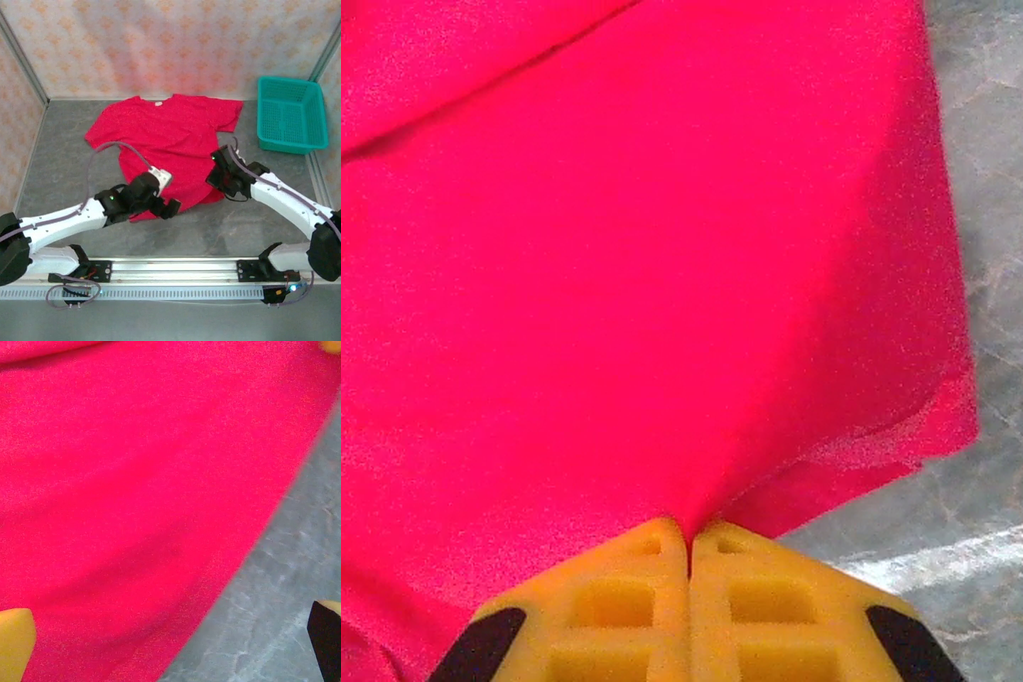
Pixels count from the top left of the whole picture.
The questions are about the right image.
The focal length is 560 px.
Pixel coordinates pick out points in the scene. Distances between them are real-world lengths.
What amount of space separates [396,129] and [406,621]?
0.735ft

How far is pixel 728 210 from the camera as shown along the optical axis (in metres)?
0.19

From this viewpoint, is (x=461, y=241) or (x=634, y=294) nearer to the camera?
(x=634, y=294)

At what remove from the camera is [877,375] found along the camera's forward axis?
0.529 ft

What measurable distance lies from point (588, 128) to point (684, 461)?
12.6 cm

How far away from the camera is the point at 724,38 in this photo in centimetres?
17.8

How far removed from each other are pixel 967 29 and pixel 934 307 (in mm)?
80

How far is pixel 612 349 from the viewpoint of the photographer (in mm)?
208

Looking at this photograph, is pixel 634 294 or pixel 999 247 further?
pixel 634 294

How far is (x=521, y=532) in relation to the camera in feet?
0.76

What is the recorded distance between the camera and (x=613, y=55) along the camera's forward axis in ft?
0.64

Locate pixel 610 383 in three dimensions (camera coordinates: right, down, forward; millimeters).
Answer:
(-27, 16, 210)

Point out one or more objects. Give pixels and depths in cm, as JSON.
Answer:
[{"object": "t-shirt", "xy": [587, 256], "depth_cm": 20.8}]

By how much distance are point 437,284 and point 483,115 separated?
7.3cm

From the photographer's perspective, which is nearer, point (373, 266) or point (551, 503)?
point (551, 503)

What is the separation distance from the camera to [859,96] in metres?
0.16

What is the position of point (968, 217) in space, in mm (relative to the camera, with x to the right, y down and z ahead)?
(84, -36, 161)

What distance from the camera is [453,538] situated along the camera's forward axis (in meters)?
0.24
